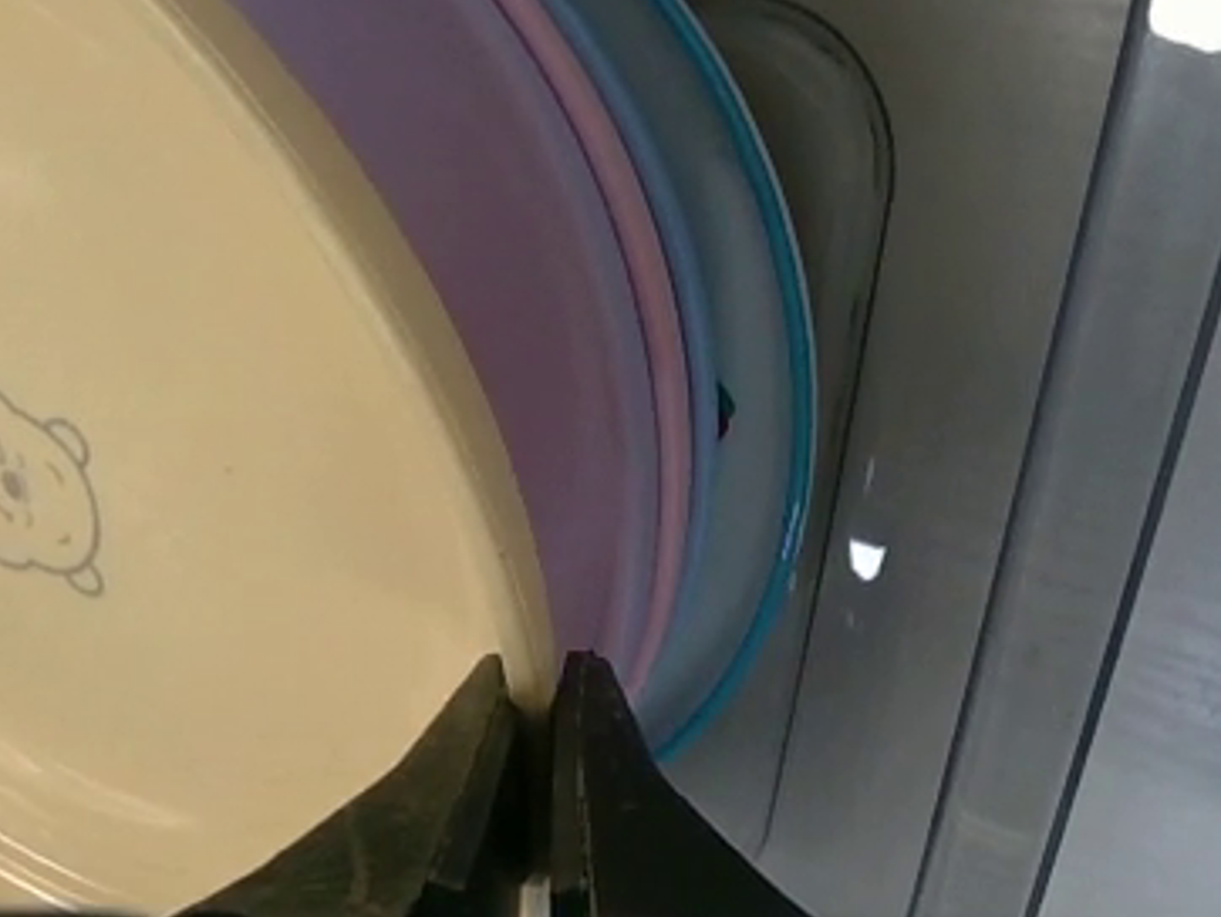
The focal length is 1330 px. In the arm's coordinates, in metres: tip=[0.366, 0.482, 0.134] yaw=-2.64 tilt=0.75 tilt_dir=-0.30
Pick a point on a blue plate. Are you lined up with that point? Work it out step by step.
Blue plate: pixel (689, 129)
Going straight down, the gripper lands at: (899, 447)
Gap right in the picture ≈ -0.028 m
Gap up in the picture ≈ 0.054 m
Picture right, in the arm's axes = (cos(yaw), sin(yaw)) = (cos(-2.64), sin(-2.64)) = (-0.877, -0.481)
Picture up, in the arm's axes = (-sin(yaw), cos(yaw)) = (0.481, -0.877)
Move = gap right × picture right + gap up × picture up = -0.028 × (-0.877, -0.481) + 0.054 × (0.481, -0.877) = (0.051, -0.034) m
Goal = tip + move = (0.366, 0.482) + (0.051, -0.034) = (0.417, 0.448) m
Length of the move = √(0.051² + (-0.034)²) = 0.061 m
Lined up (within 0.02 m)? 0.061 ≥ 0.02, so no
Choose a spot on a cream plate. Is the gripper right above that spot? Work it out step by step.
Cream plate: pixel (1, 473)
Going straight down, the gripper lands at: (899, 447)
Gap right in the picture ≈ -0.081 m
Gap up in the picture ≈ 0.014 m
Picture right, in the arm's axes = (cos(yaw), sin(yaw)) = (cos(-2.64), sin(-2.64)) = (-0.877, -0.481)
Picture up, in the arm's axes = (-sin(yaw), cos(yaw)) = (0.481, -0.877)
Move = gap right × picture right + gap up × picture up = -0.081 × (-0.877, -0.481) + 0.014 × (0.481, -0.877) = (0.078, 0.027) m
Goal = tip + move = (0.366, 0.482) + (0.078, 0.027) = (0.444, 0.509) m
Length of the move = √(0.078² + 0.027²) = 0.083 m
Lined up (within 0.02 m)? 0.083 ≥ 0.02, so no
